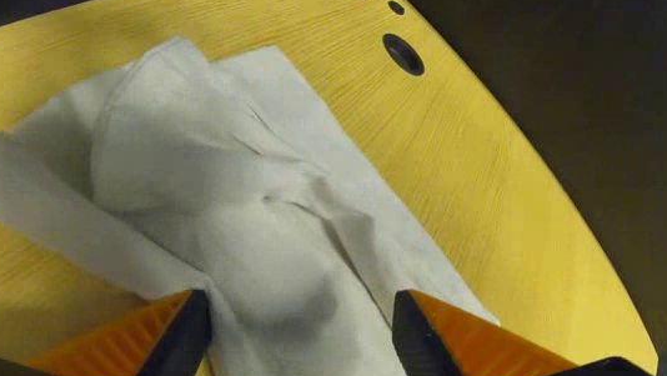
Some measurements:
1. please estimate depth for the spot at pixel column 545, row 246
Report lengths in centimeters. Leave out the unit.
35.2
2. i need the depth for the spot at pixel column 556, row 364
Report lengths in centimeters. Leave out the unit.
8.9
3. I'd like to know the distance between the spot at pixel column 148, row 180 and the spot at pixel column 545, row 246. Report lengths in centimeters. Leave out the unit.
35.6
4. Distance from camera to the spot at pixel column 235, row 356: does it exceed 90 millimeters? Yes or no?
Yes
